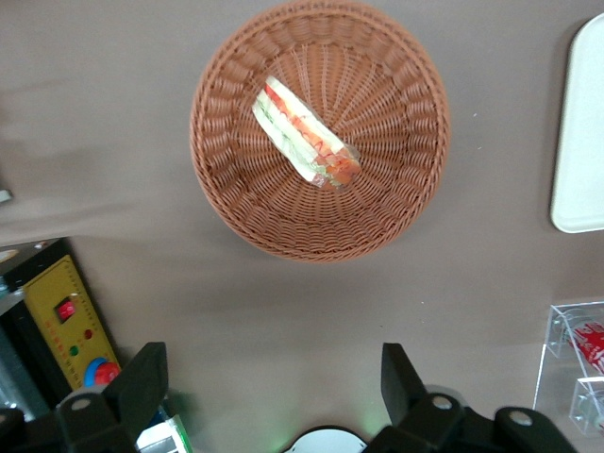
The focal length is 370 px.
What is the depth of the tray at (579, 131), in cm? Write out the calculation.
Physical size: about 25.1 cm
Edge pixels: (576, 34), (576, 232)
Apparent size = 232 - 34 = 198 px
Depth = focal length * physical size / apparent size = 370 * 25.1 / 198 = 46.9 cm
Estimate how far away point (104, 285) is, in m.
0.553
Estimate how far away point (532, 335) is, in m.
0.577
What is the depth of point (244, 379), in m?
0.620
